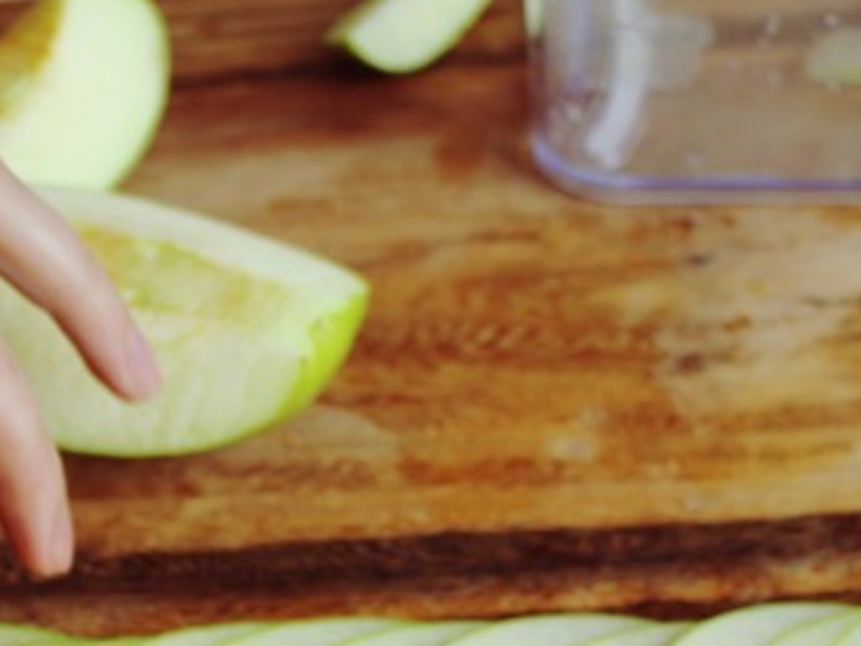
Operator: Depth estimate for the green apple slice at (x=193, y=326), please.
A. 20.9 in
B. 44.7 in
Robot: A
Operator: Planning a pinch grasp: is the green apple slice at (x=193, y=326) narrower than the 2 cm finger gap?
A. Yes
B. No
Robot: B
